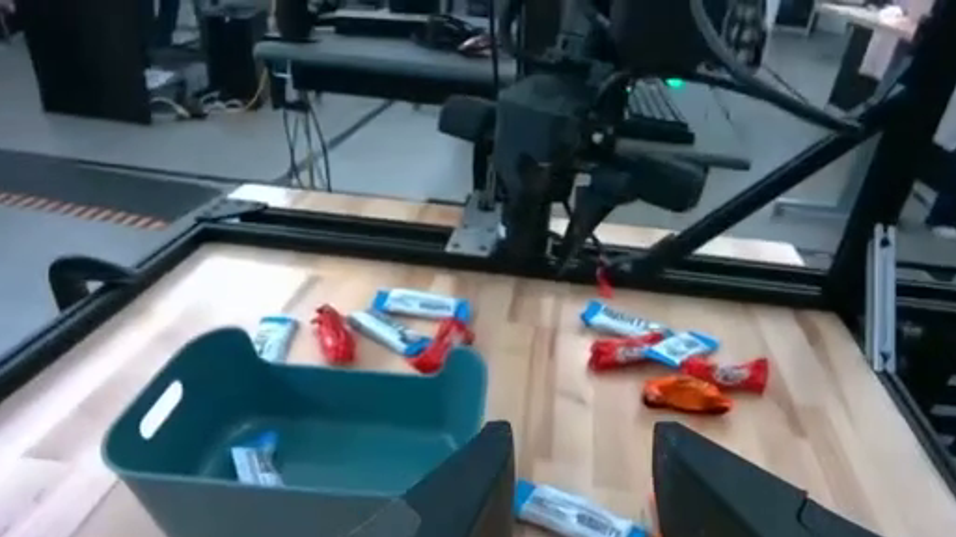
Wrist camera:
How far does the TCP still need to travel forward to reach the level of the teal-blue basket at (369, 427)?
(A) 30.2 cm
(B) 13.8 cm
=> A
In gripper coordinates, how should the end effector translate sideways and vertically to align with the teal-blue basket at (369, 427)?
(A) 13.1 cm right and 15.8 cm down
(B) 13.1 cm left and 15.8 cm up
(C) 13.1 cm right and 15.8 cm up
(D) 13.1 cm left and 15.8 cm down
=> D
